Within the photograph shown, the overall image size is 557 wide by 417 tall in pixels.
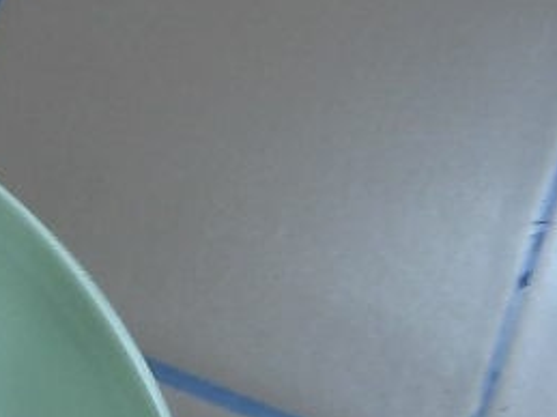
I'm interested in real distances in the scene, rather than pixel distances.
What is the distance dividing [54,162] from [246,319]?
147 millimetres

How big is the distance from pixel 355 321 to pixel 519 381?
15.4cm

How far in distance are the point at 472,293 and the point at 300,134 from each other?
0.174 meters

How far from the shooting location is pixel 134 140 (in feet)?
1.727

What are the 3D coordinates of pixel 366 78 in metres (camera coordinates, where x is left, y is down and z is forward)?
(-0.054, -0.080, 0.618)

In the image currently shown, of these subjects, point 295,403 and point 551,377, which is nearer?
point 295,403

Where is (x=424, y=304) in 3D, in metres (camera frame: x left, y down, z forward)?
(-0.090, 0.059, 0.655)

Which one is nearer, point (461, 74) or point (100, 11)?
point (100, 11)

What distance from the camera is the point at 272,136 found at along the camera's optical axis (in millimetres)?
578

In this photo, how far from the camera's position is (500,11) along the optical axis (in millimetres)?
685

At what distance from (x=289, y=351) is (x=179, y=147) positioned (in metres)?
0.138

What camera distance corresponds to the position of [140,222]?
20.90 inches

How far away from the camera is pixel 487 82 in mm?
680

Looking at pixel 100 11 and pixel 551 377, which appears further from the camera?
pixel 551 377

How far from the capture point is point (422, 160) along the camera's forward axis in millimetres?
648

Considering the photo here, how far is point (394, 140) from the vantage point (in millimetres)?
633

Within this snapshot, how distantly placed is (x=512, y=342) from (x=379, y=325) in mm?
121

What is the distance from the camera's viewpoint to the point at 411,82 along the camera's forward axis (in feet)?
2.099

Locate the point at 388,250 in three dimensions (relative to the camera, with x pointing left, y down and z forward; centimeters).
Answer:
(-6.6, 2.5, 63.5)

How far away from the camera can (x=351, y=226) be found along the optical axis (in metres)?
0.616

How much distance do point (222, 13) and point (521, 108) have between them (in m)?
0.247
